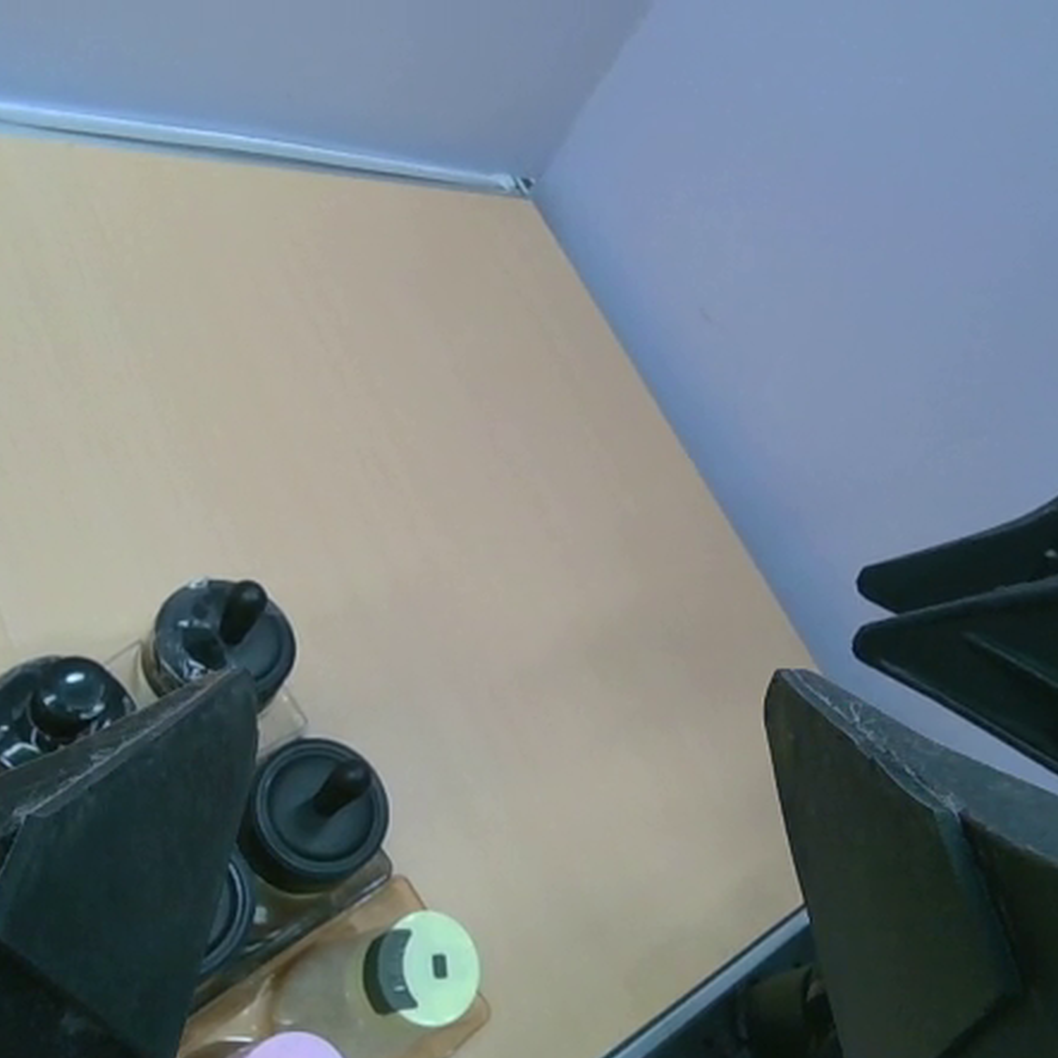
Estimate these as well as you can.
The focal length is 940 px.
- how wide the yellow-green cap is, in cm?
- Approximately 5.0 centimeters.
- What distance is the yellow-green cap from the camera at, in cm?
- Looks like 38.7 centimeters.
